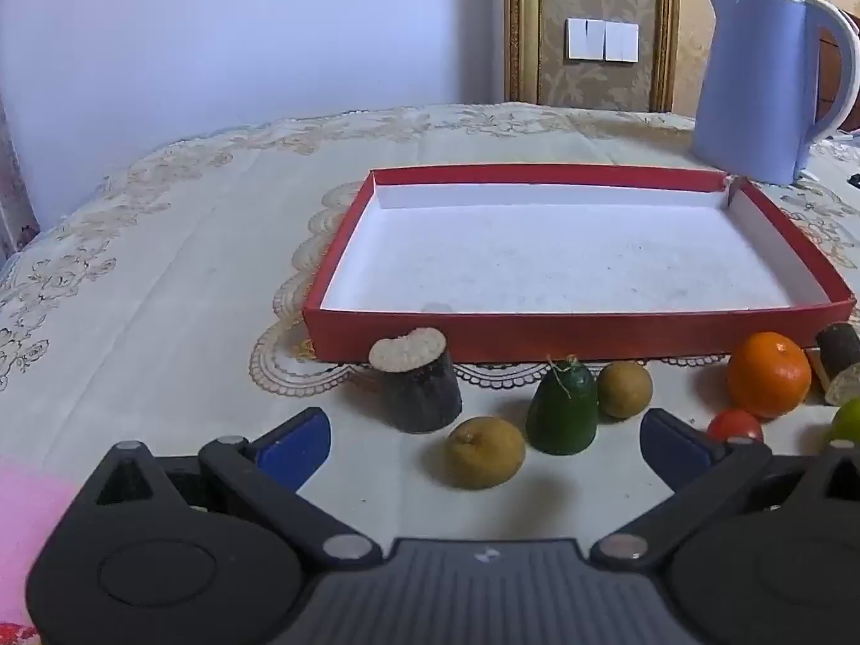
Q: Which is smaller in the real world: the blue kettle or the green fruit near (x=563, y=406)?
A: The green fruit
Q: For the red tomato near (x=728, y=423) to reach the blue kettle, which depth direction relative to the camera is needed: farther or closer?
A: Farther
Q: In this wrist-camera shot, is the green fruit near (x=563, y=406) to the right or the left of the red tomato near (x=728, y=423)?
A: Left
